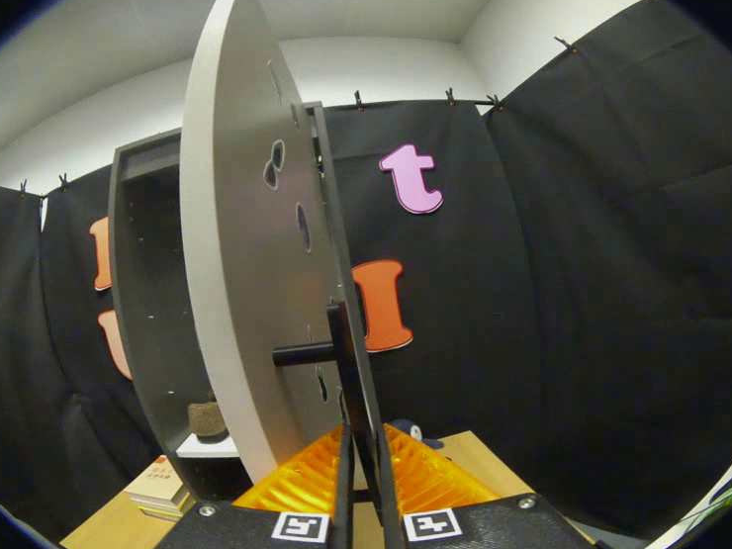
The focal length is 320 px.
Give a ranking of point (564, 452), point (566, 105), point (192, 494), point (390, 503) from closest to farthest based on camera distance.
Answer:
point (390, 503), point (192, 494), point (566, 105), point (564, 452)

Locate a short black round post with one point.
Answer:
[303,353]

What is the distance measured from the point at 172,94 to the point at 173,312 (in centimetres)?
109.2

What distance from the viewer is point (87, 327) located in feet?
2.549

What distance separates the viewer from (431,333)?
92.3cm

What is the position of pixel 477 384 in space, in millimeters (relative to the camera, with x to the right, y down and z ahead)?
(350, 388, 917)

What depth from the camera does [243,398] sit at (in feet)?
0.344

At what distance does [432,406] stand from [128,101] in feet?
6.102

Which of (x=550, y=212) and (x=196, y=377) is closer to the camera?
(x=196, y=377)

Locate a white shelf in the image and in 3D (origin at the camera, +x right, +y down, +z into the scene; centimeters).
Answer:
(208, 450), at (-25.2, 31.8, 39.8)

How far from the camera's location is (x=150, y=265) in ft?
1.608

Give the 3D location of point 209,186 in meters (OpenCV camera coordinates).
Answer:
(-0.058, -0.039, 0.108)

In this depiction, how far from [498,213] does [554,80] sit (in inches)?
22.31

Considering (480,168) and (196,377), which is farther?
(480,168)

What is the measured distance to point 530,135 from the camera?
88.5 centimetres

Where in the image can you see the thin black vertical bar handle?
(351, 369)

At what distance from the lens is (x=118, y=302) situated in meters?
0.369

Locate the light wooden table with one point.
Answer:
(113,532)

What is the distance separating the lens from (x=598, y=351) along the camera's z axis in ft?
2.519

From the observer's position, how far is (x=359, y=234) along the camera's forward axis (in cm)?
93.1

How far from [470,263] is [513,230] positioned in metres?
0.201
